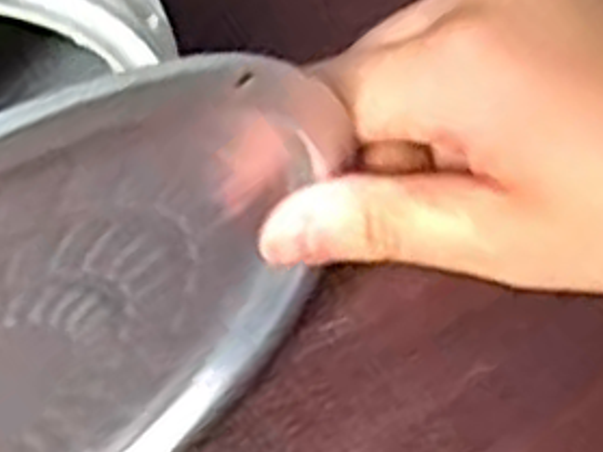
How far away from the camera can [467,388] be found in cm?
38.4

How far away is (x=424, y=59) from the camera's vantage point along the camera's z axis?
0.830 feet

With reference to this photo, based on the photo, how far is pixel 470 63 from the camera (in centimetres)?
24.8

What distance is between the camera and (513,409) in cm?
37.9

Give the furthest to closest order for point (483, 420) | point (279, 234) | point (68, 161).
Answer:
point (483, 420), point (279, 234), point (68, 161)

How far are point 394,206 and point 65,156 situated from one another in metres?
0.080

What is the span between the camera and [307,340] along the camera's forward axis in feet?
1.286

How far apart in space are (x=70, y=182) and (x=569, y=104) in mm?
92

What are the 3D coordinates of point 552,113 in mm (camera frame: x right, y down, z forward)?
(47, -21, 246)

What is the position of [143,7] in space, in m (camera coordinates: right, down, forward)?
(-0.034, -0.047, 0.286)

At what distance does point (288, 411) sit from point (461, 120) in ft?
0.497

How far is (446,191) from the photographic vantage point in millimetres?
270

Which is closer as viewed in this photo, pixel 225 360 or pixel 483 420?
pixel 225 360

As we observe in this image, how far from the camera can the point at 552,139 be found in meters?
0.248

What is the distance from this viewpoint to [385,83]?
10.23 inches

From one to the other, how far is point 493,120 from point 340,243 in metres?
0.045

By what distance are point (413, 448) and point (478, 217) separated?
0.408ft

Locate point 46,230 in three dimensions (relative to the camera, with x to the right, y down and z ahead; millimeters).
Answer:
(-43, 1, 231)

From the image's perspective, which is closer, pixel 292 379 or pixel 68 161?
pixel 68 161

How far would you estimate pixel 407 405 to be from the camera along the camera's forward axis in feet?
1.252

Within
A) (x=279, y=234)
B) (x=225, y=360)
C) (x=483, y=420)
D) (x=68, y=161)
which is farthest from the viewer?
(x=483, y=420)

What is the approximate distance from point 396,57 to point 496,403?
15.3cm

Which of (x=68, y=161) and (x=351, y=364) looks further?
(x=351, y=364)
